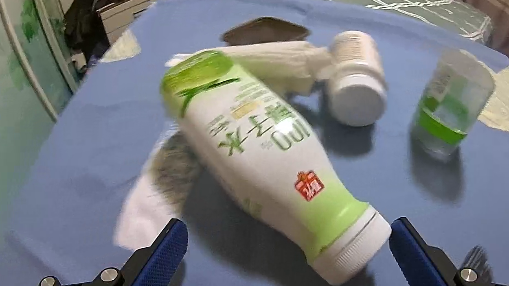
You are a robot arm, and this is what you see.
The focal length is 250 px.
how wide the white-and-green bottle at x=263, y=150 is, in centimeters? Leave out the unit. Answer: 5
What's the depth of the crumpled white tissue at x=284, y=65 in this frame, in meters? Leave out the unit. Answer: 0.15
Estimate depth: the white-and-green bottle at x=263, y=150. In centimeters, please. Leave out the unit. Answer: 11
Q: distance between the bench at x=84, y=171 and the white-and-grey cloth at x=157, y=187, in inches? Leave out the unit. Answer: 3
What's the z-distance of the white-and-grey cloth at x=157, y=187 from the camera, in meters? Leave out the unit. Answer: 0.14
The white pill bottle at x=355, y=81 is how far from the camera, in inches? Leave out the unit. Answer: 6
